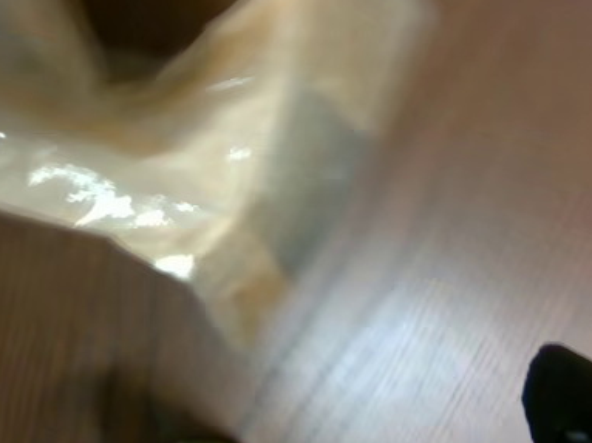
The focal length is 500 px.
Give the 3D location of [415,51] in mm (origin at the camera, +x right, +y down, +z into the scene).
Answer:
(55, -79, 236)

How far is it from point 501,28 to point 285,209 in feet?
0.44

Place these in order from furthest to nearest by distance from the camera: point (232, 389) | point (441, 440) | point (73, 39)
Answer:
point (441, 440) → point (232, 389) → point (73, 39)

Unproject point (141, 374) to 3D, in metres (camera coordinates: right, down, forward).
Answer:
(-0.075, 0.074, 0.239)

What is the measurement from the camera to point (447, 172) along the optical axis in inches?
9.91

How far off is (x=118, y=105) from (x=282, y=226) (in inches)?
3.62

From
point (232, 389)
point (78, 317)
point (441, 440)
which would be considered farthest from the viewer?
point (441, 440)

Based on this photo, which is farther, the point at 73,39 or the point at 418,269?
the point at 418,269

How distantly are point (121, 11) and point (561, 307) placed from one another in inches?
10.48

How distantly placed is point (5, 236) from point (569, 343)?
11.57 inches

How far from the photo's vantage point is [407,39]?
234 mm

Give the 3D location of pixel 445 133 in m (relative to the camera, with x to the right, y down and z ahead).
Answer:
(0.071, -0.043, 0.247)

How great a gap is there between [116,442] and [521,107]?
0.26m

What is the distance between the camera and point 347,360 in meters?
0.26

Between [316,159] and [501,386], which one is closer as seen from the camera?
[316,159]

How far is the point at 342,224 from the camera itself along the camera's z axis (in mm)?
246

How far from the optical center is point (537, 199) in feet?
0.87

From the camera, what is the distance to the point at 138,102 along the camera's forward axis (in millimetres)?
209

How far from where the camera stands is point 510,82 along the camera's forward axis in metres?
0.25

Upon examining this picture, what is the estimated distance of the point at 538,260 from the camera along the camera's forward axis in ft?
0.90

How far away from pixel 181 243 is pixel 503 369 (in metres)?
0.19

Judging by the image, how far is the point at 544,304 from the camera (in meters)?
0.28
